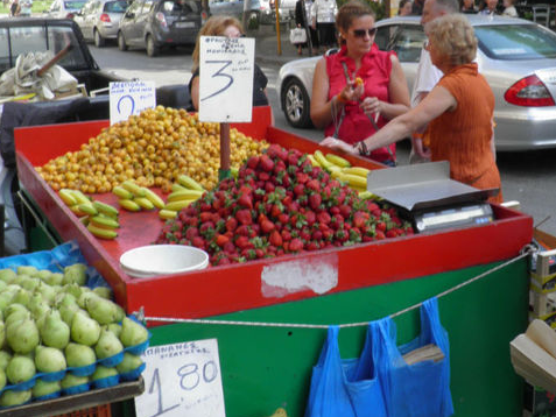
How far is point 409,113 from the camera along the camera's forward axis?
4.29m

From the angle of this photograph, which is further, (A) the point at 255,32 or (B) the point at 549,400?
(A) the point at 255,32

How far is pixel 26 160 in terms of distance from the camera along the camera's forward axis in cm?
517

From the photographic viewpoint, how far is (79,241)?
351 cm

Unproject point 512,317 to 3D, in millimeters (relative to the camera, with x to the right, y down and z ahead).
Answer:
(927, 430, 3297)

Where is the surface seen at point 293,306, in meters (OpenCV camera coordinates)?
(0.05, 0.34, 2.93)

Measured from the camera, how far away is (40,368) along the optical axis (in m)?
2.49

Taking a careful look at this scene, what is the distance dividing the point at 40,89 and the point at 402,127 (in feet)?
15.8

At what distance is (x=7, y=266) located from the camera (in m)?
3.60

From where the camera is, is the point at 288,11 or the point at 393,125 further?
the point at 288,11

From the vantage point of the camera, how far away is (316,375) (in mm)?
2941

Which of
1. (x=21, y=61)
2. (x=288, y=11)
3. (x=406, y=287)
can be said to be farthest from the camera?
(x=288, y=11)

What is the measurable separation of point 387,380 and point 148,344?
86cm

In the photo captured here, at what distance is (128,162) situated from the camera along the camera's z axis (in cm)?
494

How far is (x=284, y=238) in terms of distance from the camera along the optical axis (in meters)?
3.14

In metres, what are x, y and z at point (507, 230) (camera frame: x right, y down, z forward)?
(0.89, 0.08, 3.20)

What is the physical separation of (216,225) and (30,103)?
3.54 m

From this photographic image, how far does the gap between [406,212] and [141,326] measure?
121 centimetres

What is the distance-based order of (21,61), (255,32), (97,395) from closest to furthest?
(97,395), (21,61), (255,32)

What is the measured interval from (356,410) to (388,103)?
2.81 metres

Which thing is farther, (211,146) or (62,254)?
(211,146)

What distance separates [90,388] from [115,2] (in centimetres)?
2933

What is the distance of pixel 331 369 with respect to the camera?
2937 millimetres
